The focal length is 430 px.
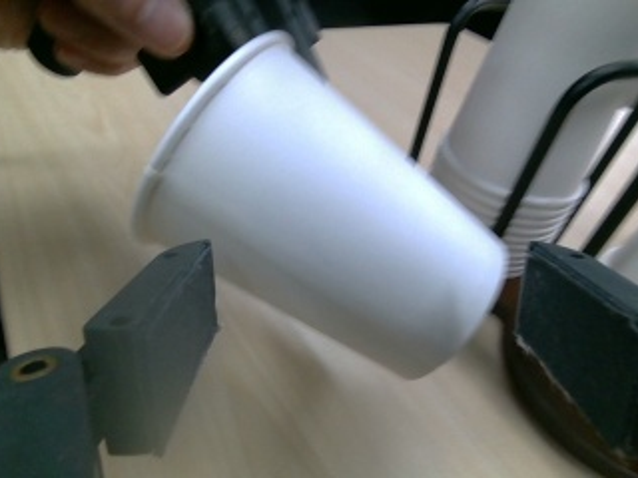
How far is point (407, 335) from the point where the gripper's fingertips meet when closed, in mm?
23

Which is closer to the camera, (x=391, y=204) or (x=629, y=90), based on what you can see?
(x=391, y=204)

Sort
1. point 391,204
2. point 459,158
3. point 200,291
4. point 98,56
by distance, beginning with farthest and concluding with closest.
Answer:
1. point 459,158
2. point 98,56
3. point 391,204
4. point 200,291

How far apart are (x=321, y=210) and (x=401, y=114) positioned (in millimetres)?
311

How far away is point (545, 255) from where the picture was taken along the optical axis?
0.284 feet

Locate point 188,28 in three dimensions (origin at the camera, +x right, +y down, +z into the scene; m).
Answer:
(-0.035, -0.057, 0.117)

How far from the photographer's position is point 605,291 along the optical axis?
0.07m

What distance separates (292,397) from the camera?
17.6 centimetres

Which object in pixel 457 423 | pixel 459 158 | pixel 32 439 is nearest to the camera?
pixel 32 439

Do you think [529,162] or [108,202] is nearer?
[529,162]

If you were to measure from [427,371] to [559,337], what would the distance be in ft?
0.15

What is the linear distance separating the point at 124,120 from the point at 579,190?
11.80 inches

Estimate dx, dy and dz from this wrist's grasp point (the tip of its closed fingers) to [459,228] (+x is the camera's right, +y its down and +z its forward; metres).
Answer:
(0.027, -0.009, 0.007)

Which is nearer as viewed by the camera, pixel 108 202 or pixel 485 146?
pixel 485 146

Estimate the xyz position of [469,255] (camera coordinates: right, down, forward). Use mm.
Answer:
(41, 5, 116)

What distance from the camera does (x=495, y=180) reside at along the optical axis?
7.64 inches

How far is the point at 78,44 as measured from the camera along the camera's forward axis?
0.496ft

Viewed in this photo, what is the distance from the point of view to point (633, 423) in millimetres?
65

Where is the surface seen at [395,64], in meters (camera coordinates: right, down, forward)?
(0.086, -0.194, 0.479)

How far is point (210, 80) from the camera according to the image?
10.0 centimetres

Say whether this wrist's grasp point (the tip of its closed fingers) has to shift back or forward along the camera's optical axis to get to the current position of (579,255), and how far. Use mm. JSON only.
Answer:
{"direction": "back", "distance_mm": 27}

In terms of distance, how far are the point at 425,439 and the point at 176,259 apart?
0.445 feet

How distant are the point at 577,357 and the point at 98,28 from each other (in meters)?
0.17

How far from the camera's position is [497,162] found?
0.19 m

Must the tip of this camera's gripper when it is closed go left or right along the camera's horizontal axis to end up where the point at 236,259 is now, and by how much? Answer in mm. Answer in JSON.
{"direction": "left", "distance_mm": 33}

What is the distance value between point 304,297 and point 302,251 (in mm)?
15

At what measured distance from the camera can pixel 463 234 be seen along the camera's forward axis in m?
0.12
